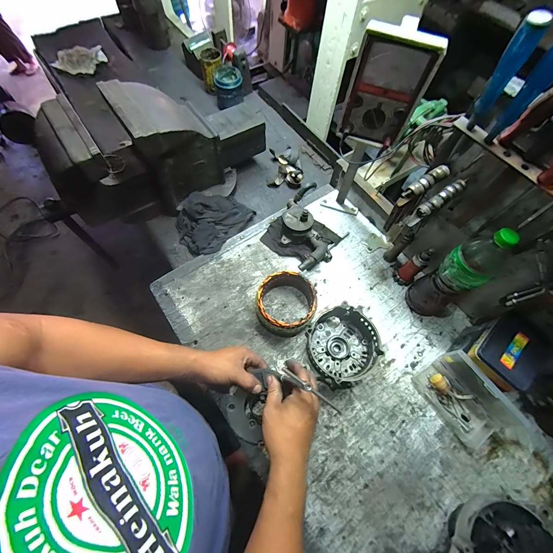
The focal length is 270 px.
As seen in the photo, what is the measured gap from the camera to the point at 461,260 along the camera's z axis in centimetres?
49.1

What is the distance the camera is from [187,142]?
1.995ft

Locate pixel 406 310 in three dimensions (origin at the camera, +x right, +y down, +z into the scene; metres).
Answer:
(0.313, 0.083, 0.658)

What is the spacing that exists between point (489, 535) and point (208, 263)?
2.279 feet

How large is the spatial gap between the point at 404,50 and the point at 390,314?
50.0 cm

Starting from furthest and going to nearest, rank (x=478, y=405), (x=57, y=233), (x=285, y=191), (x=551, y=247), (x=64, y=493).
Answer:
(x=57, y=233) > (x=285, y=191) > (x=478, y=405) > (x=551, y=247) > (x=64, y=493)

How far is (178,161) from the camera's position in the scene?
641mm

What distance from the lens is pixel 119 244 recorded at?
1659mm

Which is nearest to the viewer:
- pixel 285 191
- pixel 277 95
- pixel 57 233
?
pixel 285 191

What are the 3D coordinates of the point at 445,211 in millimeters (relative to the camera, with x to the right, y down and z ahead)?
(348, -133, 563)

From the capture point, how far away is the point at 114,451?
26.2 centimetres

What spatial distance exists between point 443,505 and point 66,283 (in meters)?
1.918

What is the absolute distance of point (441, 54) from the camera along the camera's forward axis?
0.399 metres

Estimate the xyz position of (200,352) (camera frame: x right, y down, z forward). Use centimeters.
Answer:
(-13.7, 13.6, 49.2)

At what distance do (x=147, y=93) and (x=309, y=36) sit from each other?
230.2 cm

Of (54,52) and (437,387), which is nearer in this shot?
(437,387)

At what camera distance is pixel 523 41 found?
31.2 centimetres

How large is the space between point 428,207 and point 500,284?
240mm

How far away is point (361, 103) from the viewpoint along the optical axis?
503mm

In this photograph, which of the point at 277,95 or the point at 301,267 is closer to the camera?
the point at 301,267

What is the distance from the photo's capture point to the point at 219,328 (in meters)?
0.621

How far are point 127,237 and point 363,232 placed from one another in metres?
1.493

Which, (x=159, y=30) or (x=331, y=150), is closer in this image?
(x=331, y=150)
